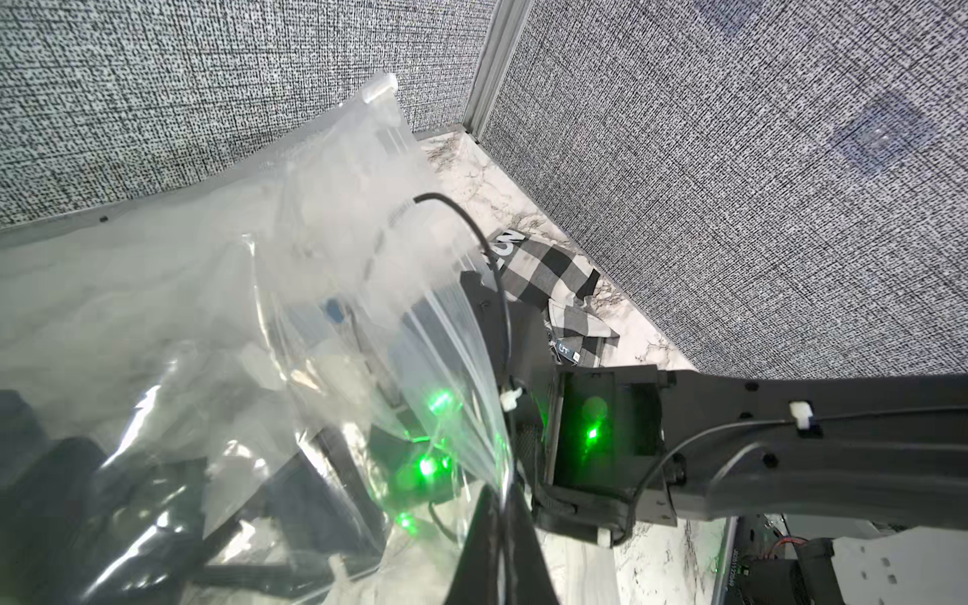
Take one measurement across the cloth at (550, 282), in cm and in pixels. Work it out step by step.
True size ≈ 22.2 cm
Edge pixels: (509, 229), (607, 353)
Size in the image = √((607 - 509)² + (353 - 229)²) = 158 px
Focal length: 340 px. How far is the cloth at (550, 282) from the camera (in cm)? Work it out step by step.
Distance = focal length × true size / size in the image = 340 × 22.2 / 158 = 47.8 cm
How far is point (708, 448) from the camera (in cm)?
14.5
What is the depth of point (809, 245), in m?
0.471
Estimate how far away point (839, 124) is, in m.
0.402
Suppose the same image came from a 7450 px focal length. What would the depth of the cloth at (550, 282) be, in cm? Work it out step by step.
Distance = focal length × true size / size in the image = 7450 × 22.2 / 158 = 1046.8 cm
